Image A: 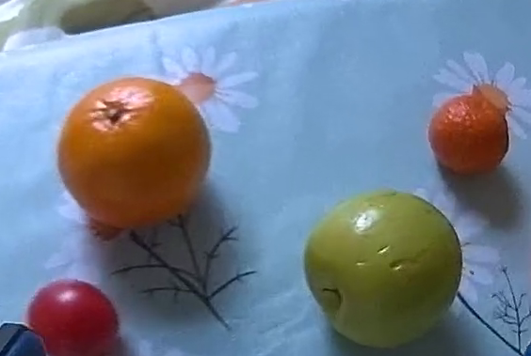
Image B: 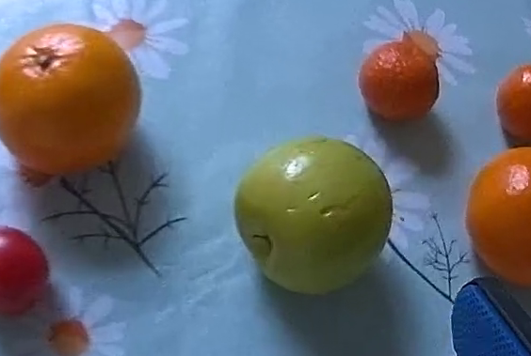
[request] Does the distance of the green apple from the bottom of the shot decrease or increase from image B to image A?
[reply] Decrease.
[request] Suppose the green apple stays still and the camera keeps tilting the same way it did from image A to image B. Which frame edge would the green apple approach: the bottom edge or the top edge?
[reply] The top edge.
